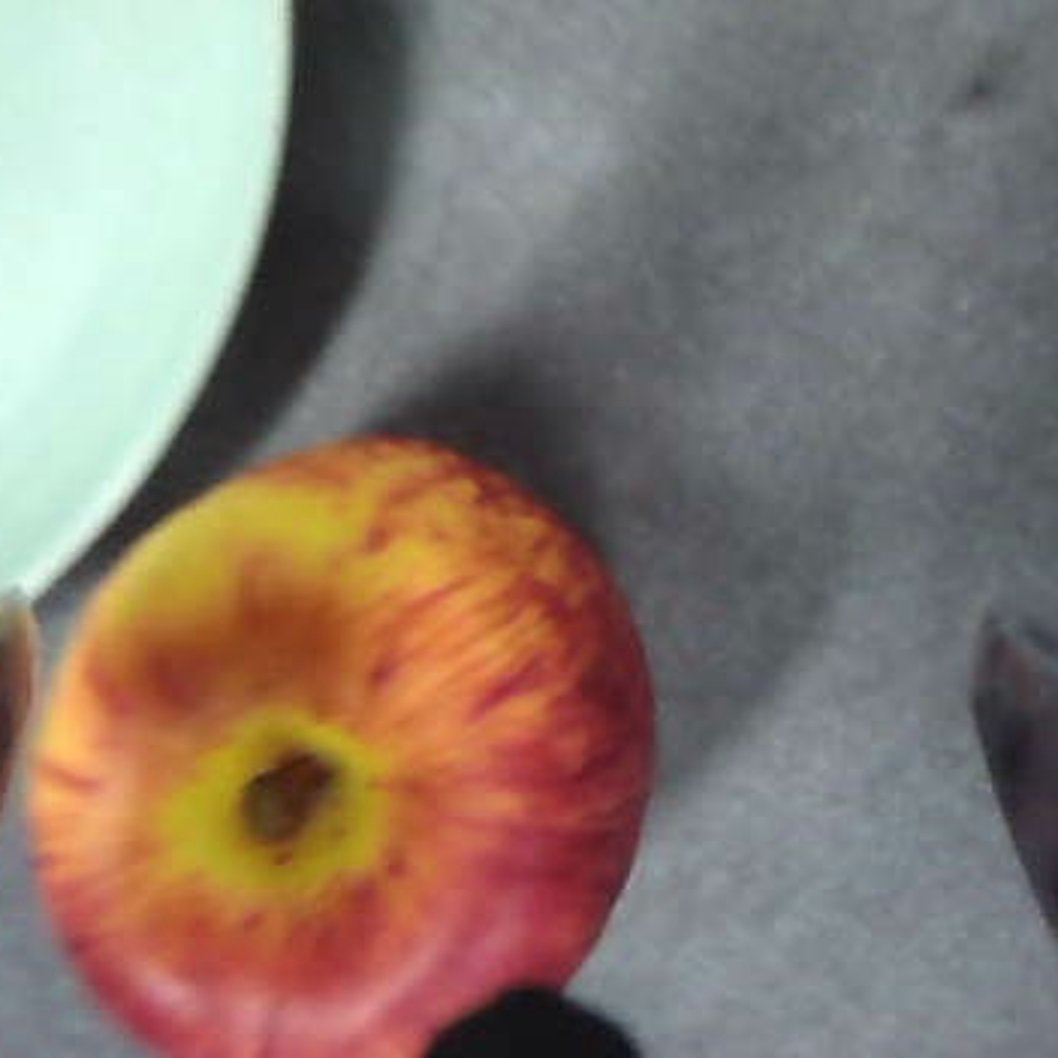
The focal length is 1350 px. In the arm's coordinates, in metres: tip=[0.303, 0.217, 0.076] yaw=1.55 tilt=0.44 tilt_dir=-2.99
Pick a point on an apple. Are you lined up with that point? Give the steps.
Apple: at (342, 782)
Going straight down, the gripper lands at: (511, 634)
Gap right in the picture ≈ -0.018 m
Gap up in the picture ≈ -0.015 m
Picture right, in the arm's axes = (cos(yaw), sin(yaw)) = (cos(1.55), sin(1.55)) = (0.021, 1.000)
Picture up, in the arm's axes = (-sin(yaw), cos(yaw)) = (-1.000, 0.021)
Move = gap right · picture right + gap up · picture up = -0.018 · (0.021, 1.000) + (-0.015) · (-1.000, 0.021) = (0.015, -0.018) m
New position = tip + move = (0.303, 0.217) + (0.015, -0.018) = (0.318, 0.199) m
Distance to move = √(0.015² + (-0.018)²) = 0.023 m
Lined up (within 0.02 m)? 0.023 ≥ 0.02, so no
